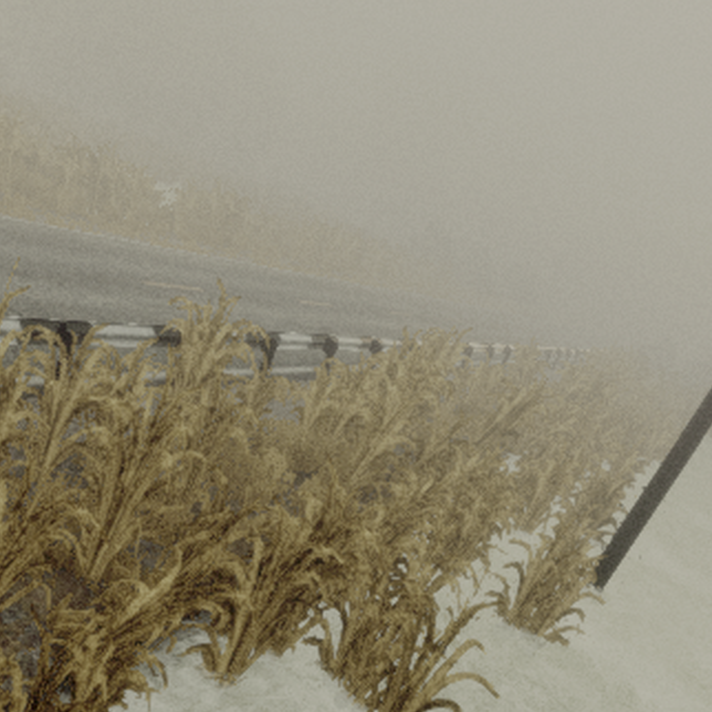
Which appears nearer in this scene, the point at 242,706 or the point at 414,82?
the point at 242,706

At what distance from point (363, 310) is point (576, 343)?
28046mm

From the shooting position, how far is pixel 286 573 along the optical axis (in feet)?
18.1

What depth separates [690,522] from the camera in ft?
61.7

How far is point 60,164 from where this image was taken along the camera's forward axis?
19.8m

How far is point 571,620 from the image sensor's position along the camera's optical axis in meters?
9.75

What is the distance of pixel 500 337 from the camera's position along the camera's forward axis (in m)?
32.2

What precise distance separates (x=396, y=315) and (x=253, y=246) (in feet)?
21.0

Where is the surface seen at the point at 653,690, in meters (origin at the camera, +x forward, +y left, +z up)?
(8.73, -3.90, -4.41)

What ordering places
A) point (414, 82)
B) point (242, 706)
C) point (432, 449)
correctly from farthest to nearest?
point (414, 82) > point (432, 449) > point (242, 706)

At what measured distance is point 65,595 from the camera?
5.21m

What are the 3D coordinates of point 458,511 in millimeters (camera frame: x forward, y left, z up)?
(8360, -1239, -1916)

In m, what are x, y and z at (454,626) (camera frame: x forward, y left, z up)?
(4.93, -0.72, -1.99)

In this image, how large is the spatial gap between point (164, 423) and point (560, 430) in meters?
12.0

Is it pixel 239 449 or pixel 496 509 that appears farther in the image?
pixel 496 509

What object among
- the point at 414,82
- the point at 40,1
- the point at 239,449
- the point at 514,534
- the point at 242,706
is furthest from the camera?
the point at 414,82

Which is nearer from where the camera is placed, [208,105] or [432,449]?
[432,449]

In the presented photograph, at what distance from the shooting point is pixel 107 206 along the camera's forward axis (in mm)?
20934

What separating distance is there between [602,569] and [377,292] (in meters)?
19.9

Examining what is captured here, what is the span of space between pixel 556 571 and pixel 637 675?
9.54 ft

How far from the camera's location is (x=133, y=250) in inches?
683
